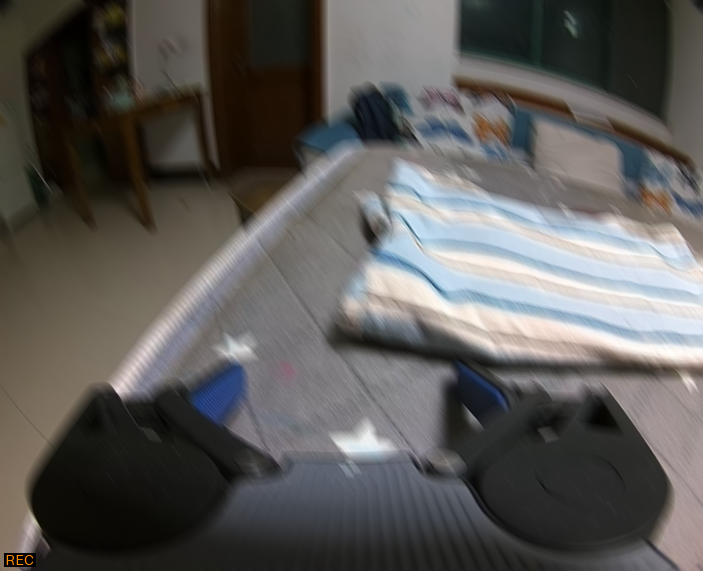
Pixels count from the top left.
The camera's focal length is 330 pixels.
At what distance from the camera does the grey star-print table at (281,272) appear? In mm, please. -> 234mm
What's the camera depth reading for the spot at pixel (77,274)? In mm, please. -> 1439mm
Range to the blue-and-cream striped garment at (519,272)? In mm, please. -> 206mm
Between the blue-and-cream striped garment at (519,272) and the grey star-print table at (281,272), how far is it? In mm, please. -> 169mm
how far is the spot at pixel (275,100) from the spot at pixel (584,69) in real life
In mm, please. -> 2579mm
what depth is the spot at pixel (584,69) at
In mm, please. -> 1722mm
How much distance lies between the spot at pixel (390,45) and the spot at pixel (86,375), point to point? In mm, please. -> 2291mm
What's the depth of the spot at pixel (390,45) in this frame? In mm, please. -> 1573mm
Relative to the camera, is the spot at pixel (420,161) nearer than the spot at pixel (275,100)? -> yes
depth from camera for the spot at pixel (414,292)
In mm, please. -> 165mm
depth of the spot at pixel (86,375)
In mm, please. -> 938mm
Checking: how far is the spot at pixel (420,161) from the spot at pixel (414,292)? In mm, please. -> 366mm
